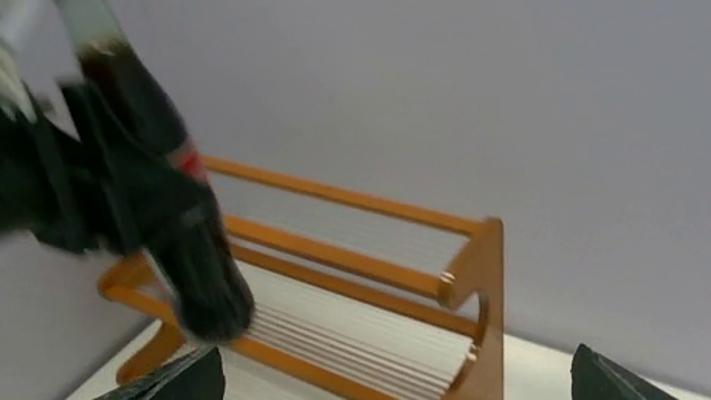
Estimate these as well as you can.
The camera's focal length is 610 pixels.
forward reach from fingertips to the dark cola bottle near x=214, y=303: 20 centimetres
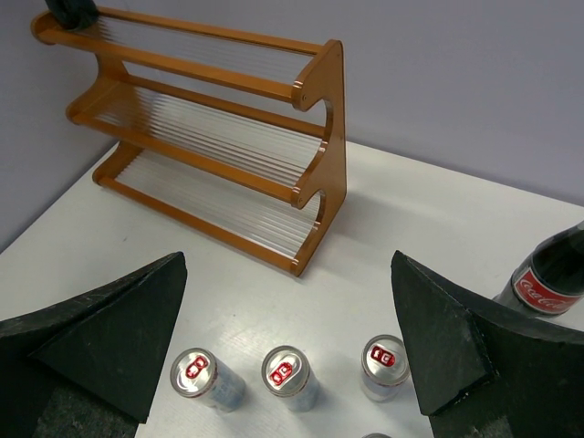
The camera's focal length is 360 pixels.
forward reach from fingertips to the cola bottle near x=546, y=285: 10 centimetres
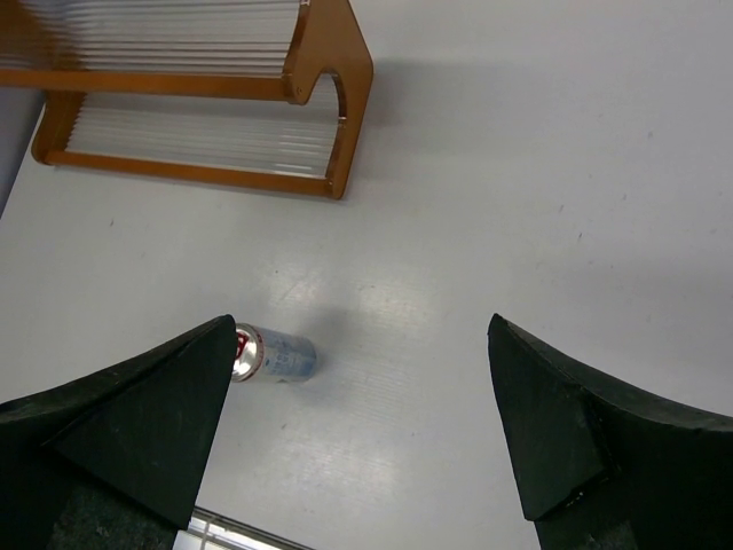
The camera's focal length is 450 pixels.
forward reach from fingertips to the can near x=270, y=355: 12 centimetres
